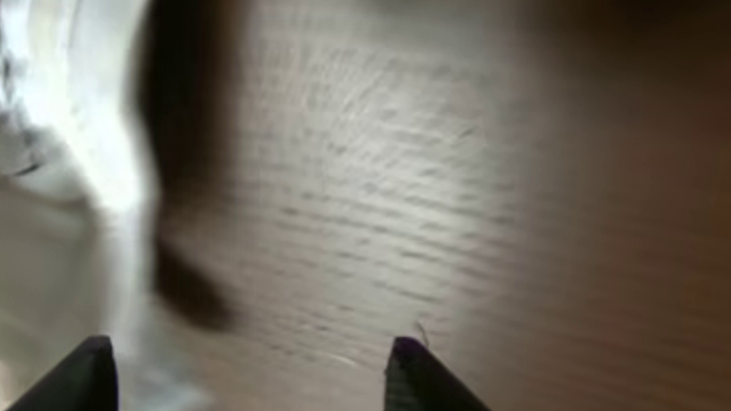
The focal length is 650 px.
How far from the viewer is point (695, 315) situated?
0.463ft

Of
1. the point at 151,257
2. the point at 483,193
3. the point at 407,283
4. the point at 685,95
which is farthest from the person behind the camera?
the point at 151,257

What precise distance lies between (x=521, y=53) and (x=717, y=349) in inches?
2.91

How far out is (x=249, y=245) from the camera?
0.539 feet

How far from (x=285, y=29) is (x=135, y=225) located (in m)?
0.07

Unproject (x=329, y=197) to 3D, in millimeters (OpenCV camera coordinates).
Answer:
(-9, -2, 148)

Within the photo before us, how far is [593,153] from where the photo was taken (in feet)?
0.41

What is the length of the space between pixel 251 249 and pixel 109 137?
0.04 metres

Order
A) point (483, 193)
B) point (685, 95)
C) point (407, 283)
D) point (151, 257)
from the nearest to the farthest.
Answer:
point (685, 95) → point (483, 193) → point (407, 283) → point (151, 257)

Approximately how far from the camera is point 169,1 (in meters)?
0.13

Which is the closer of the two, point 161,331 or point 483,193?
point 483,193

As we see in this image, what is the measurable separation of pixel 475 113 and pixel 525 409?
82 mm

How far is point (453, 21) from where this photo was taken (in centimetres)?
11.7

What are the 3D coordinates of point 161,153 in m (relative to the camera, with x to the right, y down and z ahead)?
(-0.050, -0.013, 0.154)

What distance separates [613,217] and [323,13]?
6.7 centimetres

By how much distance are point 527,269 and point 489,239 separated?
0.034 feet

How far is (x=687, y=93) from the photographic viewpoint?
0.12 metres

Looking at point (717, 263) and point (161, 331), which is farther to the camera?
point (161, 331)

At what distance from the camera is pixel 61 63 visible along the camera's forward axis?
13.6 cm

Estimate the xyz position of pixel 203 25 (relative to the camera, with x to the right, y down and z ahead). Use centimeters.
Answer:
(-3.4, -3.8, 13.0)

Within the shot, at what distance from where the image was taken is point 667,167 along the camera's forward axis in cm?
12.3

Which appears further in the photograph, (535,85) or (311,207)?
(311,207)

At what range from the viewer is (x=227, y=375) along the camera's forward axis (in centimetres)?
20.0
